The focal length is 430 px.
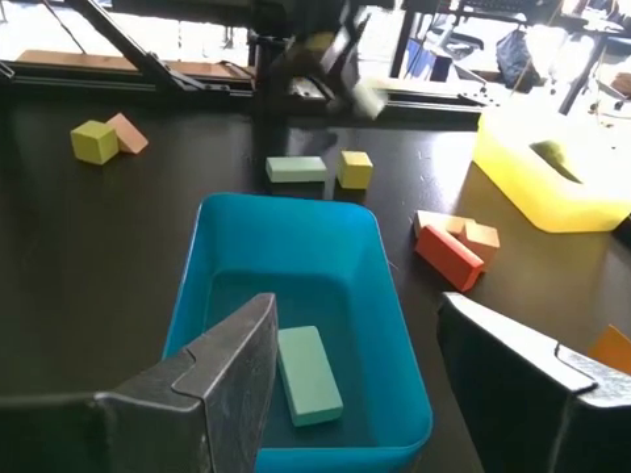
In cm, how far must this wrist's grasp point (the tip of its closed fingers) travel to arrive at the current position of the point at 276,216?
21.8

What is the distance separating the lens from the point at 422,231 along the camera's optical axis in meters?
0.390

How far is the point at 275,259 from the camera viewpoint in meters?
0.341

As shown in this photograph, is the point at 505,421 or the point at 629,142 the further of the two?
the point at 629,142

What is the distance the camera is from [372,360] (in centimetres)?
28.0

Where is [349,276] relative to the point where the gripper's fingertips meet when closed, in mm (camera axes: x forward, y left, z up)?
(240, -15, -14)

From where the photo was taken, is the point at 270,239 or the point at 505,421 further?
the point at 270,239

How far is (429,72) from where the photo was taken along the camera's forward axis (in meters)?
2.607

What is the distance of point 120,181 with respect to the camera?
16.45 inches

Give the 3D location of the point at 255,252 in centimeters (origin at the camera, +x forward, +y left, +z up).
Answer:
(33.4, 4.6, -1.3)

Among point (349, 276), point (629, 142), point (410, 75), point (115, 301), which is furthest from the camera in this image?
point (629, 142)

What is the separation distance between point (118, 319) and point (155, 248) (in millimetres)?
75

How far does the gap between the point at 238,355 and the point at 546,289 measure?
0.390m

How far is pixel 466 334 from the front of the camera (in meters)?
0.088

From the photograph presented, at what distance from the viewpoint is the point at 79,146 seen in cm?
42.7

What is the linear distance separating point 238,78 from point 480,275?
17.22 inches

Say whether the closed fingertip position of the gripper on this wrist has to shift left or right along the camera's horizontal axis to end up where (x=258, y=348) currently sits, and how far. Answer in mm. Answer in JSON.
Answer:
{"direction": "left", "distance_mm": 23}

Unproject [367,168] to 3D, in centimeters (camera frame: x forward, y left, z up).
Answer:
(45.7, -5.6, 7.2)

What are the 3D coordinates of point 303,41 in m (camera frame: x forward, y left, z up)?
(0.386, 0.011, 0.177)

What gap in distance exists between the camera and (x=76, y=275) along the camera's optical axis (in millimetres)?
319

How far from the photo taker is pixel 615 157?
0.509 meters

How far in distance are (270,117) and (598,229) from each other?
42.5 cm

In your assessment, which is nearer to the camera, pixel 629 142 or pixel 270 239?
pixel 270 239

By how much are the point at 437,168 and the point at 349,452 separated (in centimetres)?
42.3

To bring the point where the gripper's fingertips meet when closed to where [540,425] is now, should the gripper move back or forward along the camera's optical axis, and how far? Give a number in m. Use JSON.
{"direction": "back", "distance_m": 0.045}

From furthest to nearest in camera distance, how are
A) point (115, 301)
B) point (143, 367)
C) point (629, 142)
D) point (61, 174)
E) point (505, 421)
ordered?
point (629, 142), point (61, 174), point (115, 301), point (143, 367), point (505, 421)

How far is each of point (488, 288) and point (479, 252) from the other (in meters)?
0.033
